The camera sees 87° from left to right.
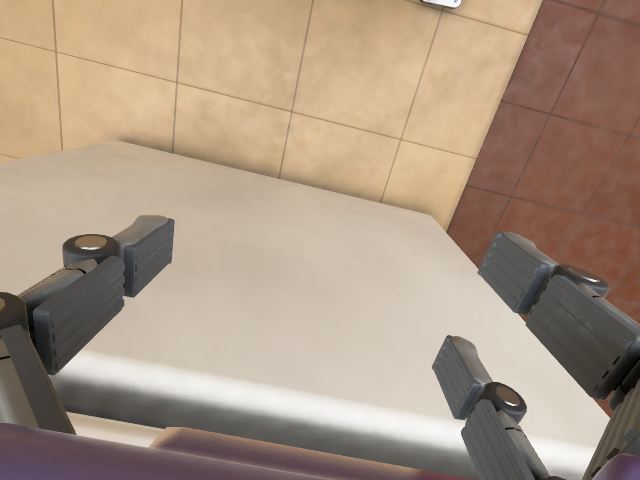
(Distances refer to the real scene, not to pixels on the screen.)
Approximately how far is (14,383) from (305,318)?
359mm

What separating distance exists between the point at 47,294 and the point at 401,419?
30.8 cm

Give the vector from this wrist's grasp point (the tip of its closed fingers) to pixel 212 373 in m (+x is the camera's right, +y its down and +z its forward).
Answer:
(-0.099, 0.107, 0.158)

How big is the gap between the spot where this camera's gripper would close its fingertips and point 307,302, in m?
0.30

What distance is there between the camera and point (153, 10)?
2.788ft

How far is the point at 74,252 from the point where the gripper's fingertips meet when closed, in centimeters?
8.8

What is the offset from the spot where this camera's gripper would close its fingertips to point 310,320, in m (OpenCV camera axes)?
(-0.012, 0.084, 0.263)

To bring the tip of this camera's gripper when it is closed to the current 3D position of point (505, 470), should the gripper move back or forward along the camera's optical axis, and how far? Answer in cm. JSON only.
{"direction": "back", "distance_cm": 4.1}

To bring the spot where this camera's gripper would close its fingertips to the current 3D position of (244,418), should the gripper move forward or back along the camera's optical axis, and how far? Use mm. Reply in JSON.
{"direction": "forward", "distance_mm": 152}

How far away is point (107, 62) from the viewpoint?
0.90 m

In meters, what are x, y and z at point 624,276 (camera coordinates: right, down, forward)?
(1.011, 0.121, 1.112)

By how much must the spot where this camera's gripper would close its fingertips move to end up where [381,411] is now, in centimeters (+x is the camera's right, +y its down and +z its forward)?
(5.6, 14.5, 16.6)

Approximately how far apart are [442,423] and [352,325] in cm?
14.4

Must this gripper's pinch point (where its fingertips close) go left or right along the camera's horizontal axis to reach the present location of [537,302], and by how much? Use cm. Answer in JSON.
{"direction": "right", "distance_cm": 7.3}

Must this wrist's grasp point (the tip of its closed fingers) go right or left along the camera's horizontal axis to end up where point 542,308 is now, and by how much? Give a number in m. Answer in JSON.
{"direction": "right", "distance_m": 0.069}

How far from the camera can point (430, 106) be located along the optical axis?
925mm

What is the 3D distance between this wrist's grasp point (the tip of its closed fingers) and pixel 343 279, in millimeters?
382

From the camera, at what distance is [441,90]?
0.91 meters

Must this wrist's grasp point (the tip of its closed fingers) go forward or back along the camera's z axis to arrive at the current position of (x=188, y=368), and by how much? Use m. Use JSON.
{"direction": "forward", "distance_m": 0.157}

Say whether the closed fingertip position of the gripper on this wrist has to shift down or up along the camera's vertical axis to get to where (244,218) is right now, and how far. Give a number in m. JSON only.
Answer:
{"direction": "up", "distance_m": 0.057}
